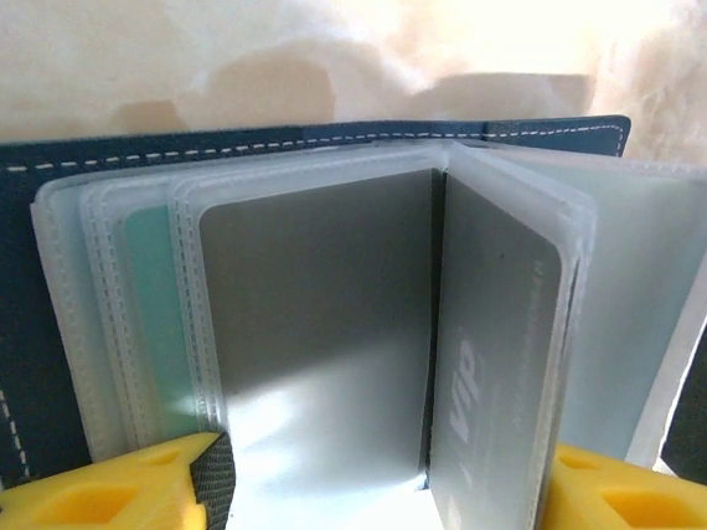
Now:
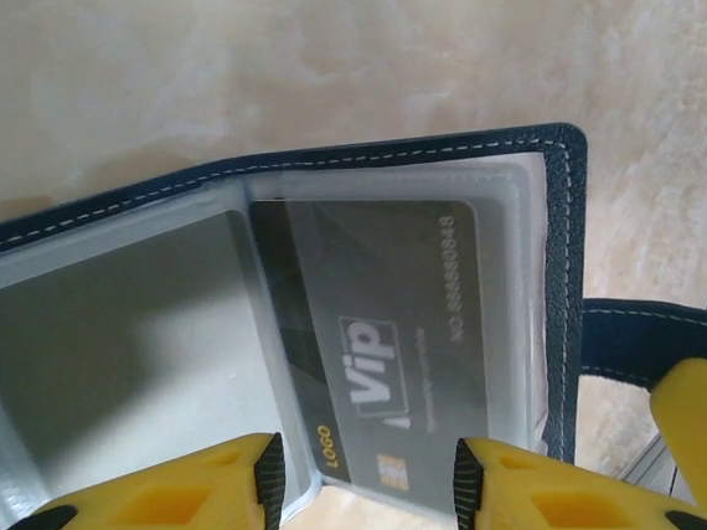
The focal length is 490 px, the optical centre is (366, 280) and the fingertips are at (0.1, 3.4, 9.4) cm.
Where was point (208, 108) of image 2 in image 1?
[345, 9]
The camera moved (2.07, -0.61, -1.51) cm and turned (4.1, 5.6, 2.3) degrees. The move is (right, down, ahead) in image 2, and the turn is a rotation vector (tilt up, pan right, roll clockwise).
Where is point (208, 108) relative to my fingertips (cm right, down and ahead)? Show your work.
Same point in image 1: (345, 9)
Lens distortion: small
Without the rotation = (345, 9) rotated by (-4.1, -5.6, -2.3) degrees = (288, 53)
Parallax in x = 288 − 208 = 80 px
Pixels from centre = 288 − 366 = -78 px
Depth = (focal length × move right − pixels from centre × move ahead) / parallax = (490 × 2.07 − (-78) × (-1.51)) / 80 = (1014.3 − 117.78) / 80 = 896.52 / 80 = 11.2 cm
Right of the camera = (x − centre x) × depth / focal length = (208 − 366) × 11.2 / 490 = -3.6 cm
Down from the camera = (y − centre y) × depth / focal length = (108 − 280) × 11.2 / 490 = -3.9 cm
From the fingertips = (right, down, depth) − fingertips = (-3.6, -3.9, 11.2) − (0.1, 3.4, 9.4) = (-3.7, -7.3, 1.8) cm
Between the fingers? no
